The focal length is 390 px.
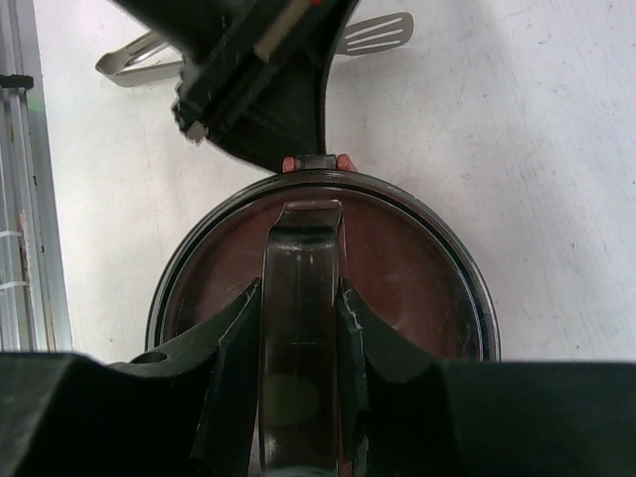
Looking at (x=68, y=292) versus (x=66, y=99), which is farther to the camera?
(x=66, y=99)

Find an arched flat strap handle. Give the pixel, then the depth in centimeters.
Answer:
(303,229), 12.8 centimeters

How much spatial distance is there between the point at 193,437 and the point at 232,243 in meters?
0.107

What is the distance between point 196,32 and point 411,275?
0.129m

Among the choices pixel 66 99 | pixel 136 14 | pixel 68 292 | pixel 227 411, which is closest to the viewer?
pixel 227 411

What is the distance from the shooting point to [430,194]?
0.305m

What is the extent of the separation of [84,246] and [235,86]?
252 mm

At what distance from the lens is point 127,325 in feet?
1.060

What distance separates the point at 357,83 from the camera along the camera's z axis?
0.326m

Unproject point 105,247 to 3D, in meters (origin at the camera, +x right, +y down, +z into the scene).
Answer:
(-0.185, 0.003, 0.336)

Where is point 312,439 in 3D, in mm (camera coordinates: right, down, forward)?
(-2, 56, 111)

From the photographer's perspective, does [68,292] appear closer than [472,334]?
No

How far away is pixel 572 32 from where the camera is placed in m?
0.308

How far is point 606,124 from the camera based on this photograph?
29.4 cm

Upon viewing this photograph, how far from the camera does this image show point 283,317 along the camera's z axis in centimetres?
11.8

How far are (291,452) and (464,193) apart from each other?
24.7 cm

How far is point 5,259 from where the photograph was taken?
351mm

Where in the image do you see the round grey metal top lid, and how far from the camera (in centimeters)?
(416, 268), 15.6 centimeters

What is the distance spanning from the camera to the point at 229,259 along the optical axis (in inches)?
6.36
